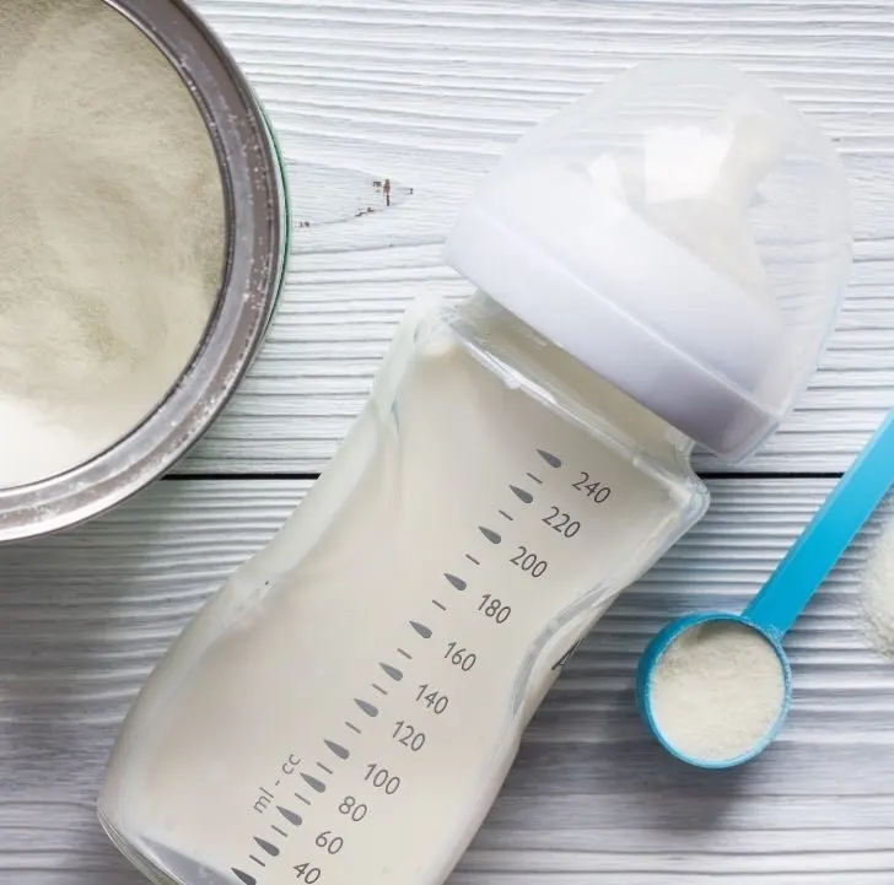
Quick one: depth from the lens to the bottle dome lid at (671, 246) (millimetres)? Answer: Approximately 296 mm.
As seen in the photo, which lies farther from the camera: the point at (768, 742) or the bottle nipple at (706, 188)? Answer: The point at (768, 742).
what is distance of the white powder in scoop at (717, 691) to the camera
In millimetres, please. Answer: Approximately 370 mm.
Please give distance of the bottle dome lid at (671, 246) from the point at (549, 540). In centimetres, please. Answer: Approximately 6.4 cm.
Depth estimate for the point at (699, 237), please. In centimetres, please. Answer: Approximately 30.8 cm.
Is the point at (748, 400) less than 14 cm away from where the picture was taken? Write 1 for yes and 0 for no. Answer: 0
